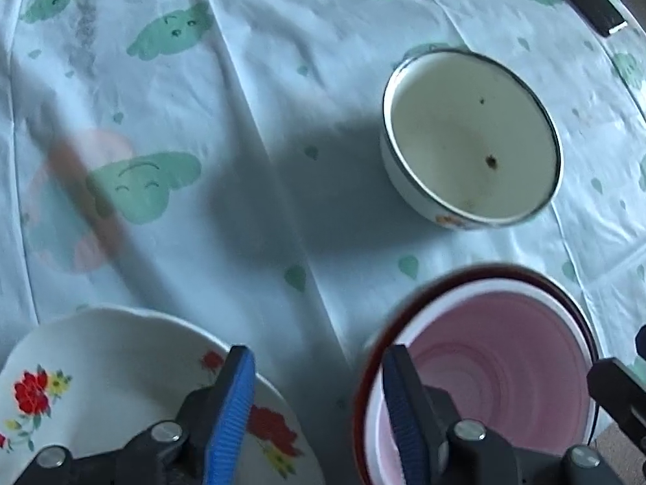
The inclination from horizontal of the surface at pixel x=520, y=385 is 56°.
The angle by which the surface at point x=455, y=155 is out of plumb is 88°.
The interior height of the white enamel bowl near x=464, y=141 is 45 mm.
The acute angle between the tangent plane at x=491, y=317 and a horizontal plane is 59°.
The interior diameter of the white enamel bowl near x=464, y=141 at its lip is 99 mm.
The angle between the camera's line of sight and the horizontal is 76°.
